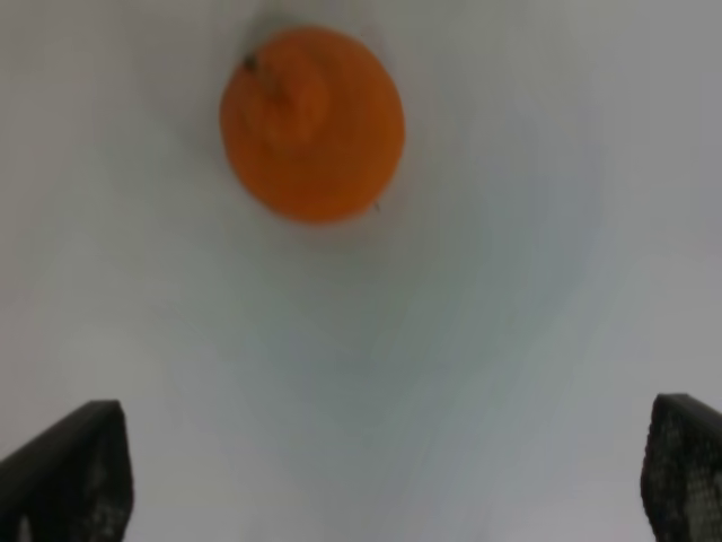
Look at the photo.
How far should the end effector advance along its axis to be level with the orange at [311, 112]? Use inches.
6.6
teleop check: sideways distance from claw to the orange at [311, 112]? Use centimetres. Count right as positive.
-2.2
